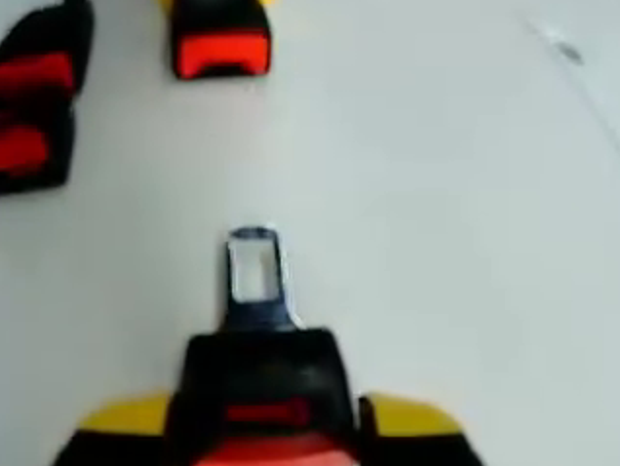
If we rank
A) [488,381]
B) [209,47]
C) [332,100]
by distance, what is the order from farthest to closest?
[332,100] > [209,47] > [488,381]

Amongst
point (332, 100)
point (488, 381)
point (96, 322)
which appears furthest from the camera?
point (332, 100)

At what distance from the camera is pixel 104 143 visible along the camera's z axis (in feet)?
0.57

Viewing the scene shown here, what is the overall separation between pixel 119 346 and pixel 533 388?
17.6cm

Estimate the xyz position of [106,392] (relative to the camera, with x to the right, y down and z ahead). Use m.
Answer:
(-0.070, 0.057, 0.125)

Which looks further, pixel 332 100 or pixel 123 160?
pixel 332 100

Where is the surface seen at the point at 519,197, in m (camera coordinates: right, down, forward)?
(0.119, -0.019, 0.211)

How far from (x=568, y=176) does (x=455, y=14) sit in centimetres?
17.2

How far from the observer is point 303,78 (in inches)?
8.65

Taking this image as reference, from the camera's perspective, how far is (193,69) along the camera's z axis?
7.50 inches

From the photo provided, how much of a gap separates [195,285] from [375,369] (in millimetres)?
76

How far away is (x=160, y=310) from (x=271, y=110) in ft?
0.38

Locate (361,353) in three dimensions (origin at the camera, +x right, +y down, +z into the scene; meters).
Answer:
(0.021, 0.046, 0.153)

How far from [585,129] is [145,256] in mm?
323

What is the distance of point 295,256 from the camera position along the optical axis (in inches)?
6.55

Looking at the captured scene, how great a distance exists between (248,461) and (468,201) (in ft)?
0.53

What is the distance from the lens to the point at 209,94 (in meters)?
0.20

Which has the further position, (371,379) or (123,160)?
(123,160)

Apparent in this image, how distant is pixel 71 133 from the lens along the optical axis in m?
0.15

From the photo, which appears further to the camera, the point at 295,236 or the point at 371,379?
the point at 295,236

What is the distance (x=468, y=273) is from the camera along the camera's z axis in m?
0.18

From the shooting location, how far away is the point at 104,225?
0.508ft

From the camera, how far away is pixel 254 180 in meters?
0.18
